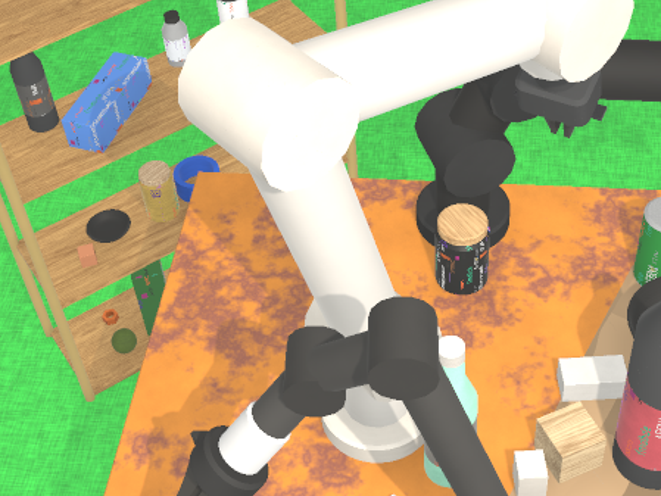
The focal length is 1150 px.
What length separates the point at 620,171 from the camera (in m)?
2.87

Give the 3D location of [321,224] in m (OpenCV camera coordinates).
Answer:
(-0.008, -0.022, 1.054)

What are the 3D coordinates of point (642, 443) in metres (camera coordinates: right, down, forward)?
(0.342, 0.214, 1.280)

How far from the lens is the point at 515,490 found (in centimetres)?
134.3

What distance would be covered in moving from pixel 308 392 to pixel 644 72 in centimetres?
69.9

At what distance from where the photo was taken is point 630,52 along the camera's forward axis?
1424 millimetres

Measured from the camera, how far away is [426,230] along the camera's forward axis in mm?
1594

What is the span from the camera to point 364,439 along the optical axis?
1366 millimetres

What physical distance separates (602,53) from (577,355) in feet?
1.56

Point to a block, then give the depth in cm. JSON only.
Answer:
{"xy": [570, 442], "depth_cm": 131.9}

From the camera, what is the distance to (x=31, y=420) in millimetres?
2490

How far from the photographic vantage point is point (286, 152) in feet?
3.04

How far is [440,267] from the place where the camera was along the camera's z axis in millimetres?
1520
